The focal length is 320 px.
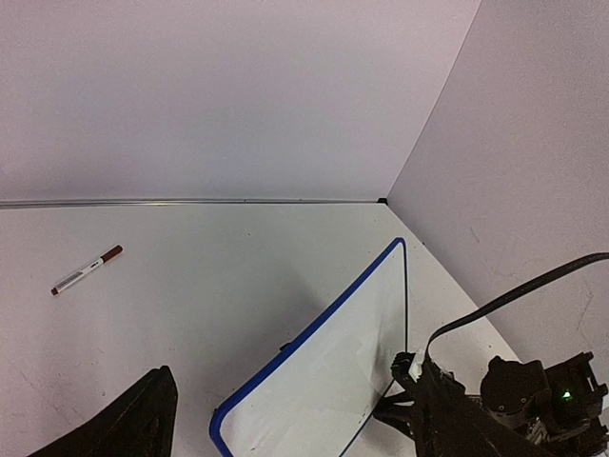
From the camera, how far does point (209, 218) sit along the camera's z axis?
2.064 ft

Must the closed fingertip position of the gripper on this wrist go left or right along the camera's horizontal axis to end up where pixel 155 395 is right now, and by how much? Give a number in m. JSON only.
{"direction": "left", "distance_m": 0.043}

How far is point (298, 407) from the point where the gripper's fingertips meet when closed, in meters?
0.172

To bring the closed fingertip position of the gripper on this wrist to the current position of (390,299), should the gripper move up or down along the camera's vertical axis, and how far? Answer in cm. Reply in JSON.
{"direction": "down", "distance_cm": 3.6}

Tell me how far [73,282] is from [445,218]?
33.00 inches

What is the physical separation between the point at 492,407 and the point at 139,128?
26.09 inches

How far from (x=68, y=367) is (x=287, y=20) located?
2.122 ft

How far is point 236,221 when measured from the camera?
2.136ft

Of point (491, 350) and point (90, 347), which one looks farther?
point (491, 350)

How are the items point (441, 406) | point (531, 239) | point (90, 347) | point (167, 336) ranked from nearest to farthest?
point (441, 406)
point (90, 347)
point (167, 336)
point (531, 239)

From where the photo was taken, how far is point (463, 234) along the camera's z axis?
0.751 m

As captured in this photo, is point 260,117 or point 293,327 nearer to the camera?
point 293,327

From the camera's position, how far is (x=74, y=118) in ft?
1.524

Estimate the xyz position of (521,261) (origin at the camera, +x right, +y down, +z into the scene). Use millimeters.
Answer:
(515, 88, 614)

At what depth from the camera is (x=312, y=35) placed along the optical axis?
1.823ft

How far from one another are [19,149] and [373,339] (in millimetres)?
662

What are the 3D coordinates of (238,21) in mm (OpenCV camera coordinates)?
(-101, -350, 485)

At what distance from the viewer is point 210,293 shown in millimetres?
486

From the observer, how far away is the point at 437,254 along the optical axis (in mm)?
814

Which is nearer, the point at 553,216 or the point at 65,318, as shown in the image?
the point at 65,318

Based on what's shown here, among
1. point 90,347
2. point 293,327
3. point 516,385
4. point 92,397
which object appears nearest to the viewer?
point 516,385

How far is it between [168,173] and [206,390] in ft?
1.431

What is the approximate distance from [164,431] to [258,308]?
0.414m

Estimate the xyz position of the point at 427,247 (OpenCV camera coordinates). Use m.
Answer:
(0.366, 0.068, 0.851)

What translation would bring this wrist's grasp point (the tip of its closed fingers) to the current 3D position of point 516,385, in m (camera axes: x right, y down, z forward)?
(0.208, 0.102, 0.138)

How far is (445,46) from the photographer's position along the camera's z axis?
685mm

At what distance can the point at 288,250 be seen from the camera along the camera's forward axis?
63.1 cm
